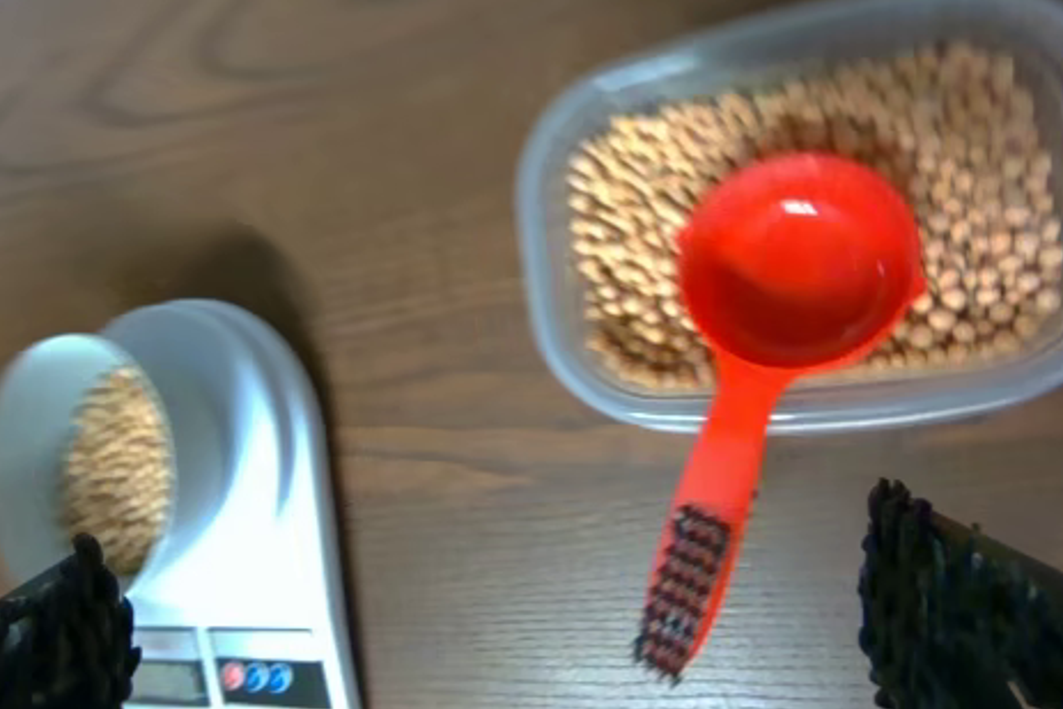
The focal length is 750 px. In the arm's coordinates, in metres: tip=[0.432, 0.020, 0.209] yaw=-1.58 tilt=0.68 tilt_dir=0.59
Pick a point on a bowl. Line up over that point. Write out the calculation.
Bowl: pixel (990, 10)
Where the gripper would land: (697, 467)
Error right in the picture: about 0.091 m
Error up in the picture: about 0.131 m
Picture right, in the arm's axes = (cos(yaw), sin(yaw)) = (cos(-1.58), sin(-1.58)) = (-0.009, -1.000)
Picture up, in the arm's axes = (-sin(yaw), cos(yaw)) = (1.000, -0.009)
Move = error right * picture right + error up * picture up = 0.091 * (-0.009, -1.000) + 0.131 * (1.000, -0.009) = (0.130, -0.092) m
Target = tip + move = (0.432, 0.020) + (0.130, -0.092) = (0.562, -0.072) m
Length of the move = sqrt(0.130^2 + (-0.092)^2) = 0.159 m
Already lined up (within 0.02 m)? 0.159 >= 0.02, so no
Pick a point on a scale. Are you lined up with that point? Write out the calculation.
Scale: pixel (246, 671)
Where the gripper would land: (697, 467)
Error right in the picture: about -0.208 m
Error up in the picture: about -0.103 m
Picture right, in the arm's axes = (cos(yaw), sin(yaw)) = (cos(-1.58), sin(-1.58)) = (-0.009, -1.000)
Picture up, in the arm's axes = (-sin(yaw), cos(yaw)) = (1.000, -0.009)
Move = error right * picture right + error up * picture up = -0.208 * (-0.009, -1.000) + (-0.103) * (1.000, -0.009) = (-0.101, 0.209) m
Target = tip + move = (0.432, 0.020) + (-0.101, 0.209) = (0.331, 0.229) m
Length of the move = sqrt((-0.101)^2 + 0.209^2) = 0.232 m
Lined up (within 0.02 m)? 0.232 >= 0.02, so no
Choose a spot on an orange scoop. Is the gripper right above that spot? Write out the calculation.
Orange scoop: pixel (802, 281)
Where the gripper would land: (697, 467)
Error right in the picture: about 0.040 m
Error up in the picture: about 0.062 m
Picture right, in the arm's axes = (cos(yaw), sin(yaw)) = (cos(-1.58), sin(-1.58)) = (-0.009, -1.000)
Picture up, in the arm's axes = (-sin(yaw), cos(yaw)) = (1.000, -0.009)
Move = error right * picture right + error up * picture up = 0.040 * (-0.009, -1.000) + 0.062 * (1.000, -0.009) = (0.062, -0.041) m
Target = tip + move = (0.432, 0.020) + (0.062, -0.041) = (0.494, -0.021) m
Length of the move = sqrt(0.062^2 + (-0.041)^2) = 0.074 m
Lined up (within 0.02 m)? 0.074 >= 0.02, so no
